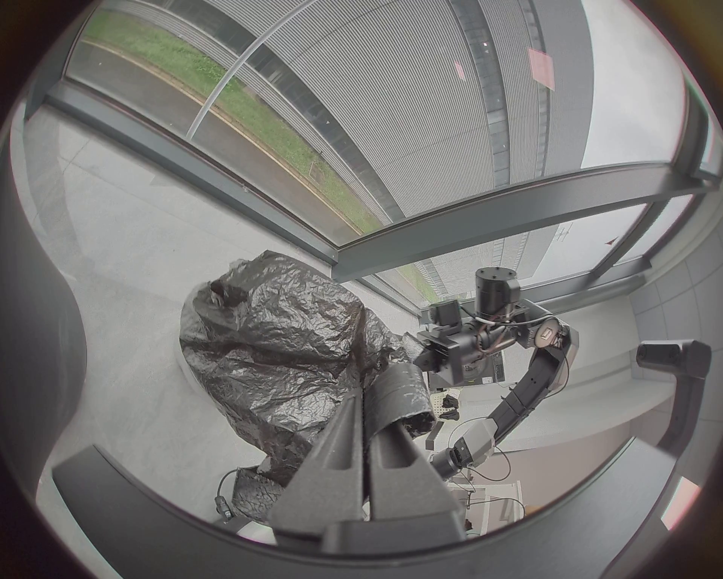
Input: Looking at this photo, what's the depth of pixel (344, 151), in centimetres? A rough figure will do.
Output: 48
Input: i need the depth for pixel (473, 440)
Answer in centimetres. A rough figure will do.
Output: 40
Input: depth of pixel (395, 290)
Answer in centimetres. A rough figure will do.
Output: 145
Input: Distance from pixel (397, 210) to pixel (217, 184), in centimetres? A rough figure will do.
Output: 62
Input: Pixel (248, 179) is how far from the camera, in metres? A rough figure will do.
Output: 0.51
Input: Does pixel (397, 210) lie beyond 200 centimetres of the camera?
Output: No
